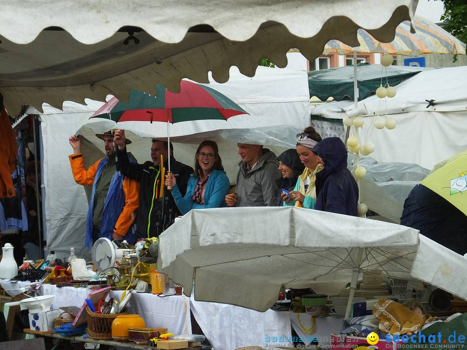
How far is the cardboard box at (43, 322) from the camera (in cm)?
1133.6
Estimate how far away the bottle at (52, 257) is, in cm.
1443.0
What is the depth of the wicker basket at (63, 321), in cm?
1116.4
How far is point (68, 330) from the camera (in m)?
10.87
